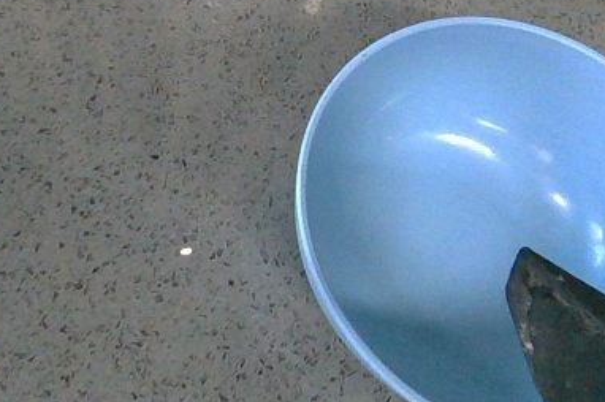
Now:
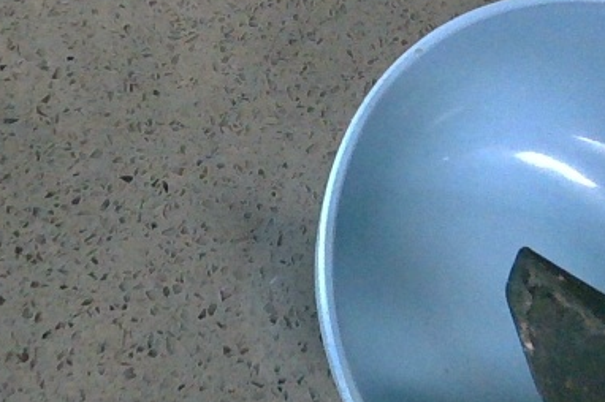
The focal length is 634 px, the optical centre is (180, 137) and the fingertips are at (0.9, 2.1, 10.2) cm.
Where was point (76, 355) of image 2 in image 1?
[118, 284]
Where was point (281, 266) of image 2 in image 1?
[271, 222]
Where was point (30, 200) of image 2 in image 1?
[82, 172]
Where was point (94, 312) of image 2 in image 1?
[131, 254]
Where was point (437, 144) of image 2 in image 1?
[382, 128]
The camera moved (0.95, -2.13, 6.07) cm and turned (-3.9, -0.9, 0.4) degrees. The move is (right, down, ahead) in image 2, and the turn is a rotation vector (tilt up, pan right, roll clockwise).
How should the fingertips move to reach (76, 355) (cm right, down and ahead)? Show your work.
Match in image 1: (118, 284)
Lens distortion: small
With the camera's turn undone = (118, 284) rotated by (3.9, 0.9, -0.4) degrees = (130, 239)
Parallax in y = 239 − 355 = -116 px
Pixels from centre = 239 − 137 = 102 px
Depth = (focal length × move down − pixels from centre × move ahead) ÷ parallax = (634 × (-2.13) − 102 × 6.07) ÷ (-116) = (-1350.42 − 619.14) ÷ (-116) = -1969.56 ÷ (-116) = 17.0 cm
Right of the camera = (x − centre x) × depth ÷ focal length = (76 − 180) × 17.0 ÷ 634 = -2.8 cm
Down from the camera = (y − centre y) × depth ÷ focal length = (355 − 137) × 17.0 ÷ 634 = 5.8 cm
From the fingertips = (right, down, depth) − fingertips = (-2.8, 5.8, 17.0) − (0.9, 2.1, 10.2) = (-3.7, 3.7, 6.8) cm
Would the fingertips close on that exact spot? no
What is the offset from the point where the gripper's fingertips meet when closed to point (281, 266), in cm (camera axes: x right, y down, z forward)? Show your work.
Match in image 1: (271, 222)
Lens distortion: small
With the camera's turn undone = (271, 222) rotated by (3.9, 0.9, -0.4) degrees = (281, 178)
Parallax in y = 178 − 266 = -88 px
Pixels from centre = 178 − 137 = 41 px
Depth = (focal length × move down − pixels from centre × move ahead) ÷ parallax = (634 × (-2.13) − 41 × 6.07) ÷ (-88) = (-1350.42 − 248.87) ÷ (-88) = -1599.29 ÷ (-88) = 18.2 cm
Right of the camera = (x − centre x) × depth ÷ focal length = (281 − 180) × 18.2 ÷ 634 = 2.9 cm
Down from the camera = (y − centre y) × depth ÷ focal length = (266 − 137) × 18.2 ÷ 634 = 3.7 cm
From the fingertips = (right, down, depth) − fingertips = (2.9, 3.7, 18.2) − (0.9, 2.1, 10.2) = (2.0, 1.6, 8.0) cm
Would the fingertips close on that exact spot? no
